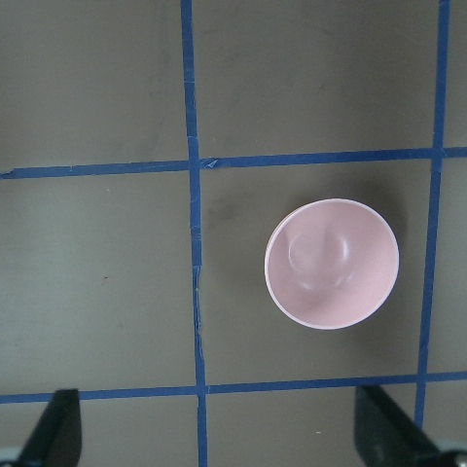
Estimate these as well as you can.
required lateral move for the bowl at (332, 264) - right
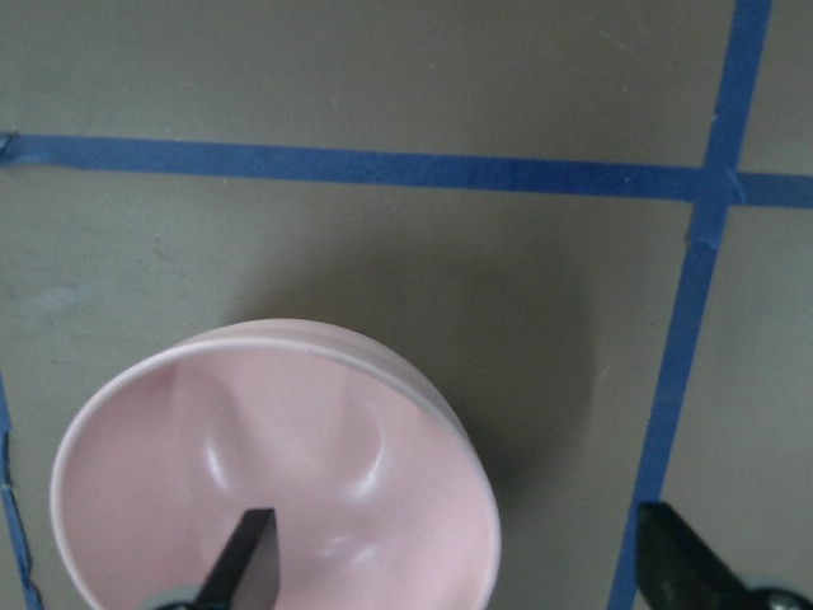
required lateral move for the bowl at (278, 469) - left
